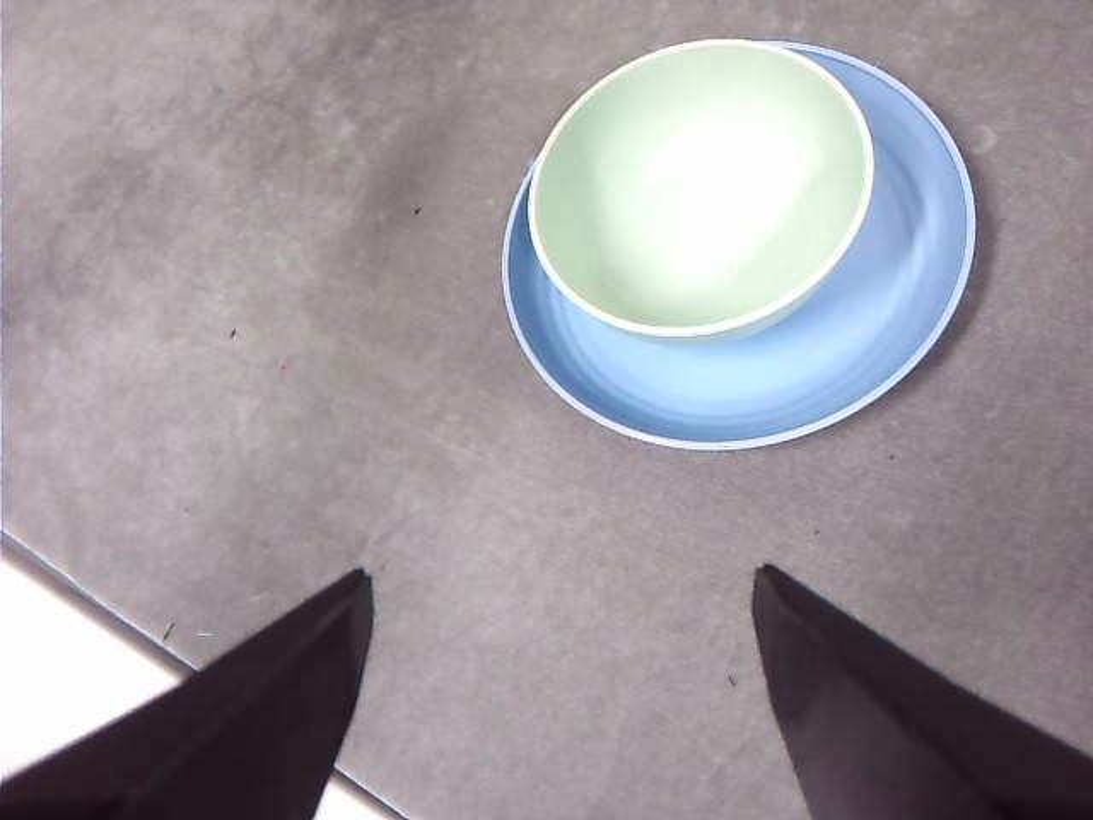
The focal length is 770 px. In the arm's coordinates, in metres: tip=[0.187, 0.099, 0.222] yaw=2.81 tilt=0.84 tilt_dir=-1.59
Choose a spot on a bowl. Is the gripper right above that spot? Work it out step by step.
Bowl: pixel (702, 178)
Going straight down, the gripper lands at: (727, 689)
Gap right in the image ~ 0.008 m (measured parallel to the ground, though from here the point appears left of the landing spot)
Gap up in the image ~ 0.235 m
Image right, in the arm's axes = (cos(yaw), sin(yaw)) = (cos(2.81), sin(2.81)) = (-0.946, 0.326)
Image up, in the arm's axes = (-sin(yaw), cos(yaw)) = (-0.326, -0.946)
Move = gap right * image right + gap up * image up = 0.008 * (-0.946, 0.326) + 0.235 * (-0.326, -0.946) = (-0.084, -0.220) m
Goal = tip + move = (0.187, 0.099) + (-0.084, -0.220) = (0.103, -0.121) m
Distance to move = sqrt((-0.084)**2 + (-0.220)**2) = 0.235 m
Lined up (within 0.02 m)? 0.235 >= 0.02, so no
